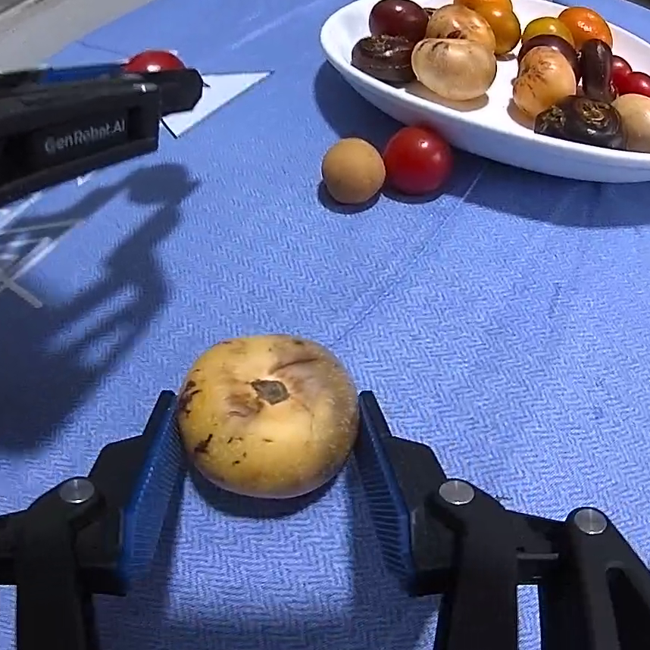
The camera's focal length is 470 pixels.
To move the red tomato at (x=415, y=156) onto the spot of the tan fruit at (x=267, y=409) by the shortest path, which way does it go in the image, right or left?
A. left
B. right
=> A. left
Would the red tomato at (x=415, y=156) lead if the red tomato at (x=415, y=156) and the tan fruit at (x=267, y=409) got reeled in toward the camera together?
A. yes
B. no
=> B. no
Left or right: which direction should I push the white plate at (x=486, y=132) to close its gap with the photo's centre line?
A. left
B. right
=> A. left
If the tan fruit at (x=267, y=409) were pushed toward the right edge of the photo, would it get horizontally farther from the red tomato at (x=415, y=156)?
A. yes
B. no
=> B. no
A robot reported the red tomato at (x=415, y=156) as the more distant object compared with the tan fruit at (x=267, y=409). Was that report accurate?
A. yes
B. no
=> A. yes
